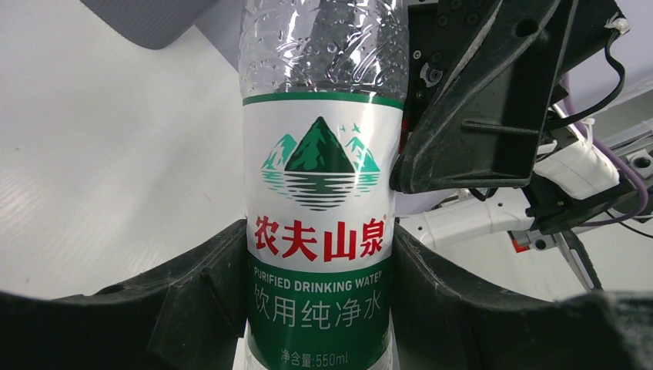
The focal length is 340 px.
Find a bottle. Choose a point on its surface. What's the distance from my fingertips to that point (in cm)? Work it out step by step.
Where the fingertips would meet: at (320, 226), depth ≈ 14.9 cm
Bottle: at (323, 65), depth ≈ 9.9 cm
Forward = object depth - fingertip depth = 9.9 - 14.9 = -5.0 cm
Right of the fingertips ≈ 0.2 cm
Down from the fingertips ≈ -5.3 cm
Straight-line distance = sqrt(forward^2 + right^2 + down^2) = sqrt((-5.0)^2 + 0.2^2 + (-5.3)^2) = 7.3 cm
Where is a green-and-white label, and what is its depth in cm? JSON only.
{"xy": [320, 135], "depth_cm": 9.9}
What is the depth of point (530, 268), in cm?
204.1
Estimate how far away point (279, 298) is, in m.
0.109
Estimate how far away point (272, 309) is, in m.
0.110
